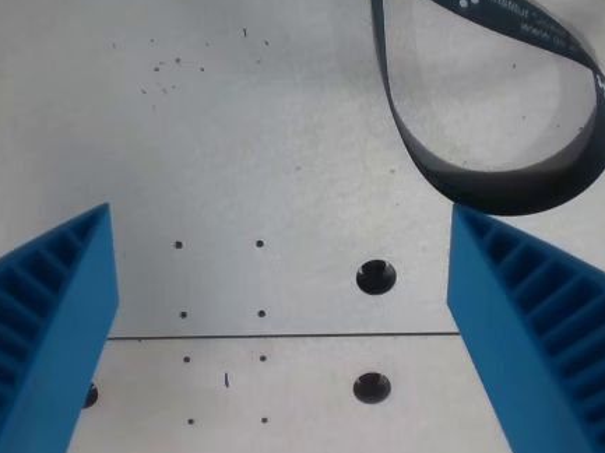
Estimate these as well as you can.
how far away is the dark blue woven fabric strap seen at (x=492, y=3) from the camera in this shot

32.0 cm

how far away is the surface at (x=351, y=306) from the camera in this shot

39.1 cm

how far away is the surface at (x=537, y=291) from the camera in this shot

12.4 cm

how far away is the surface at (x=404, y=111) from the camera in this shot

35.0 cm

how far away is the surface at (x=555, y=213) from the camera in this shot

37.2 cm

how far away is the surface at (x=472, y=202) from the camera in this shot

35.9 cm

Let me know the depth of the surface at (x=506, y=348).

12.6 cm

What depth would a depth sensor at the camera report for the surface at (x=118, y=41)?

33.2 cm

